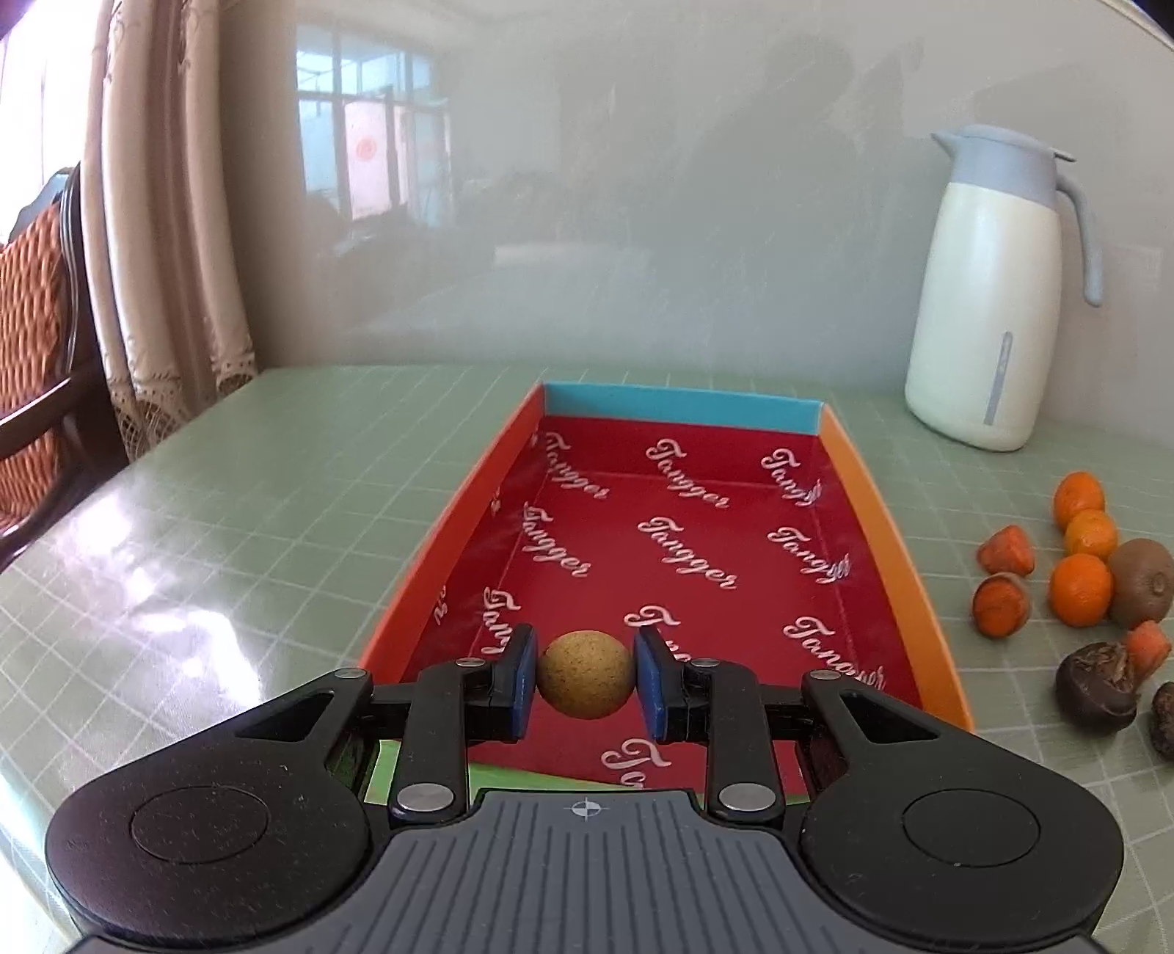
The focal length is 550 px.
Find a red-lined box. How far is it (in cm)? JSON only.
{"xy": [892, 544], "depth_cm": 17.9}
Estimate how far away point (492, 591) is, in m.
0.24
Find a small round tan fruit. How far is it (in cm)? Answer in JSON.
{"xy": [585, 674], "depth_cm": 11.9}
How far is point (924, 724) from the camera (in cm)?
7.1
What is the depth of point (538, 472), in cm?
31.0
